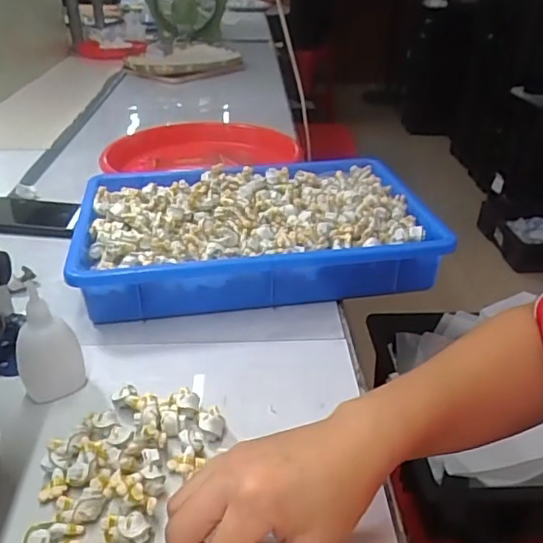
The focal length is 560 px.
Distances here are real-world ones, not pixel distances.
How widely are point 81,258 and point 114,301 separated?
6.8 cm

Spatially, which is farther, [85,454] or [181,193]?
[181,193]

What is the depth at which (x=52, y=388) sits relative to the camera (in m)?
0.432

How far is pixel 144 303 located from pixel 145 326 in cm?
2.2

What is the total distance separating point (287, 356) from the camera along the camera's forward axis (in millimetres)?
489

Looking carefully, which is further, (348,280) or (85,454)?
(348,280)

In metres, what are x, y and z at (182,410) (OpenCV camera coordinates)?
(-0.066, 0.103, 0.411)

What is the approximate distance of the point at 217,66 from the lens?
1439mm

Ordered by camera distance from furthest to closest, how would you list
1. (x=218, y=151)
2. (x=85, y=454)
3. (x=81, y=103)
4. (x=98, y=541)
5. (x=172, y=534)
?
(x=81, y=103), (x=218, y=151), (x=85, y=454), (x=98, y=541), (x=172, y=534)

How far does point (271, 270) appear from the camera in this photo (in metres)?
0.515

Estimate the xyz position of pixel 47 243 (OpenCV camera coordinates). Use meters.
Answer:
(-0.267, -0.033, 0.663)

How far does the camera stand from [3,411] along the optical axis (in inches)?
16.74

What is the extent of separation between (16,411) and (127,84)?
46.98 inches

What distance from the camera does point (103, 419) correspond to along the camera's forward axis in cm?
39.7

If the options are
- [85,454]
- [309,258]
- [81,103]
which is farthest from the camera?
[81,103]

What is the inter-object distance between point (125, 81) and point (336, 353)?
3.934 ft

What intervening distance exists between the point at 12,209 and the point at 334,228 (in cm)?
43.8

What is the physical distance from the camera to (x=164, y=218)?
1.922 ft

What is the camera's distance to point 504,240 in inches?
91.02

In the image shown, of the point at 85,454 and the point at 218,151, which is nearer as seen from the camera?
the point at 85,454

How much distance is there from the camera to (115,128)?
110.7 cm

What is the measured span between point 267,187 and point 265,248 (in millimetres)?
153

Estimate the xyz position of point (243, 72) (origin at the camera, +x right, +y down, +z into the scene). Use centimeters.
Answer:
(-7.7, -54.8, 153.1)
